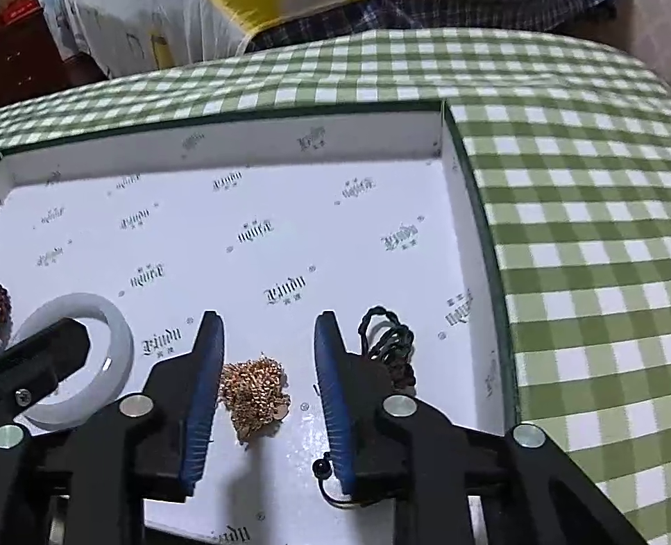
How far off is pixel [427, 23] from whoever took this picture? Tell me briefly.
Close to 60.1 centimeters.

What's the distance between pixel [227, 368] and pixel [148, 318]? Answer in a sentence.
I'd say 5.3 centimeters.

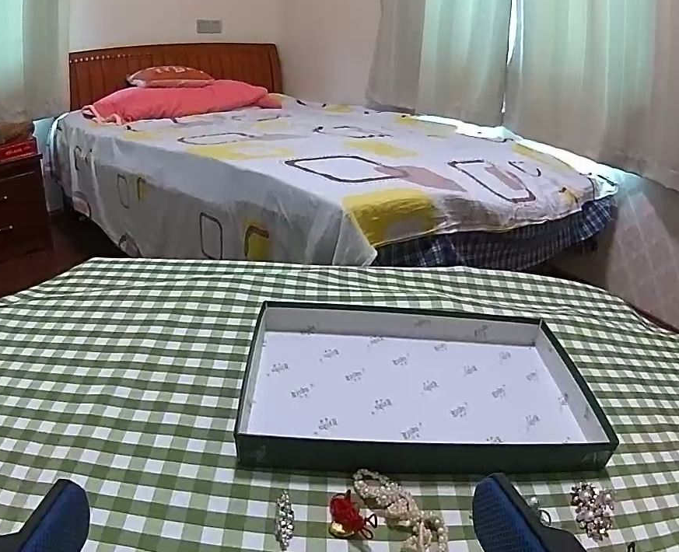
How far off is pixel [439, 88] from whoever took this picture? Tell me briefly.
Close to 207.5 centimeters.

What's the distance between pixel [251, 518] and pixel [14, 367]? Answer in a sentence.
I'd say 32.8 centimeters.

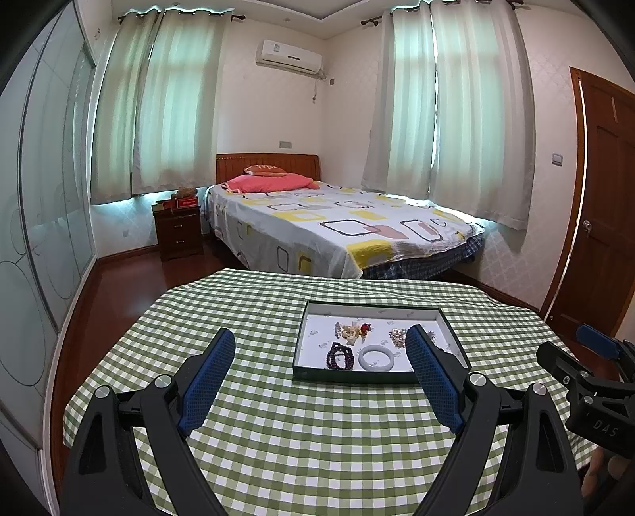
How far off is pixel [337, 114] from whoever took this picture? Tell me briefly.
Close to 258.8 centimeters.

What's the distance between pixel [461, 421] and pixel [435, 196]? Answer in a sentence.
I'd say 212.6 centimeters.

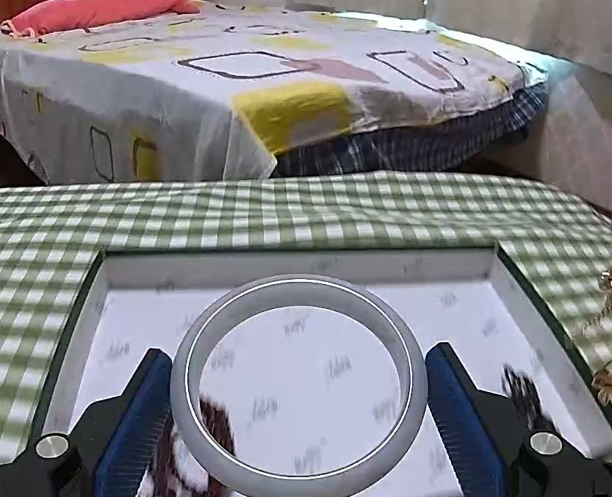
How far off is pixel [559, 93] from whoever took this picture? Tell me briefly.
Close to 148.6 centimeters.

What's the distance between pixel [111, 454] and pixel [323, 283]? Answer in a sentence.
I'd say 7.7 centimeters.

